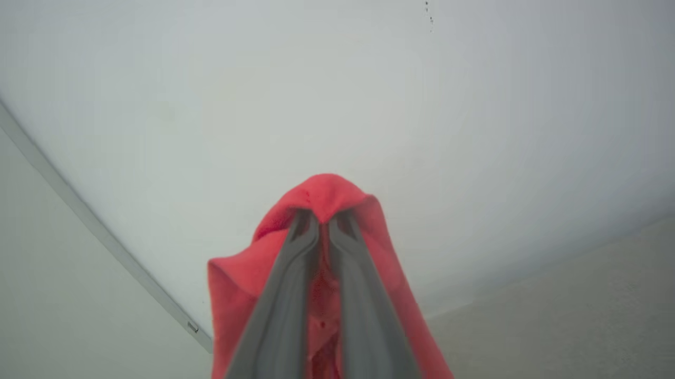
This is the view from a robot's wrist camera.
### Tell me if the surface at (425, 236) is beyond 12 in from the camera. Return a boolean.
True

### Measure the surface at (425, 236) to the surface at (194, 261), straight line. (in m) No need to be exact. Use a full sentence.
distance from the surface at (425, 236) to the surface at (194, 261) is roughly 0.53 m

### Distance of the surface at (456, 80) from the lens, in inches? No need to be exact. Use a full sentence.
The surface at (456, 80) sits 18 in from the camera.

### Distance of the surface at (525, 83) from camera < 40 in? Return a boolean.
True

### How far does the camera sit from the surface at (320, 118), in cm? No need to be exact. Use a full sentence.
The camera is separated from the surface at (320, 118) by 49 cm.

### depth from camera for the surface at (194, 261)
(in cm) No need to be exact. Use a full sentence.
The camera is separated from the surface at (194, 261) by 60 cm.

